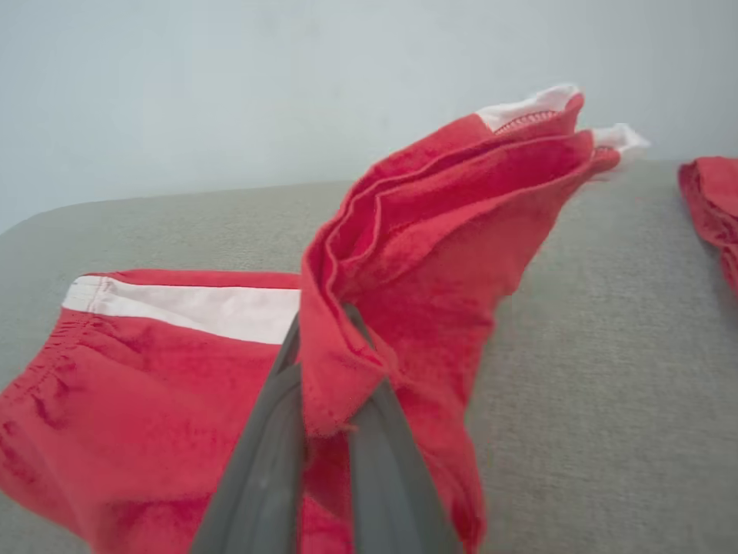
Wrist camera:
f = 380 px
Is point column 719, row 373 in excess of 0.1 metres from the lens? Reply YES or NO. YES.
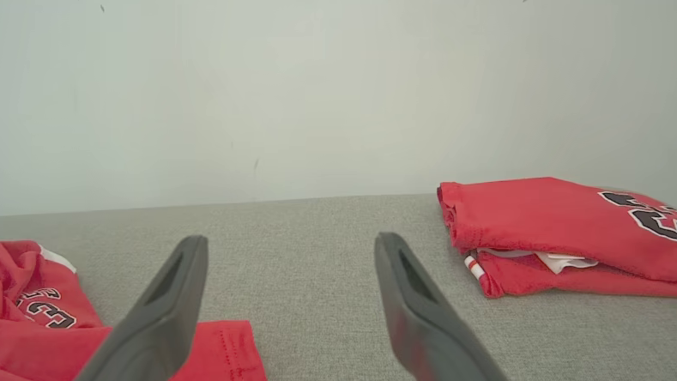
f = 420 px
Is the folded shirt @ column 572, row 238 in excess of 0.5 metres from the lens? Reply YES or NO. NO.
